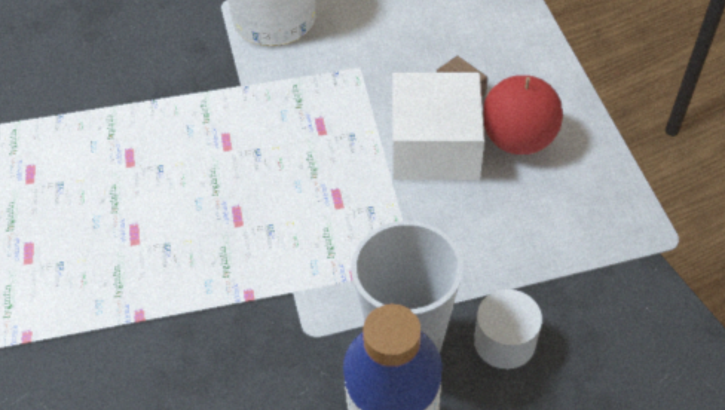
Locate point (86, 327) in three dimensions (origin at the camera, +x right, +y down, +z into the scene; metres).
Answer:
(-0.189, 0.084, 0.624)

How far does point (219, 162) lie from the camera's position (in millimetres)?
710

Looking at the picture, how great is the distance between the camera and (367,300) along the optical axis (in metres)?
0.516

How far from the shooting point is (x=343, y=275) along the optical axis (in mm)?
642

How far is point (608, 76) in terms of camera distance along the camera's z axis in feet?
6.129

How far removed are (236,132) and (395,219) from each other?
154 millimetres

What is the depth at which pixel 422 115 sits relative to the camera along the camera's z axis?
67.0 centimetres

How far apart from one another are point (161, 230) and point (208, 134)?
0.322 feet

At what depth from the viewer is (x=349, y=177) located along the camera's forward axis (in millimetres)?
697

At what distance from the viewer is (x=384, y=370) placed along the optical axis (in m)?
0.469

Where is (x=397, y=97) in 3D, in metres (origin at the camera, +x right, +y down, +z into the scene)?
(0.027, -0.081, 0.682)

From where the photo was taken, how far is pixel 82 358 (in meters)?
0.611

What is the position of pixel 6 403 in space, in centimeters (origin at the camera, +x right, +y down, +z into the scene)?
(-23.2, 13.0, 59.3)

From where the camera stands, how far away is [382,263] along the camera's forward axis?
568 mm

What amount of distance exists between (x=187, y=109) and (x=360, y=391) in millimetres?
349
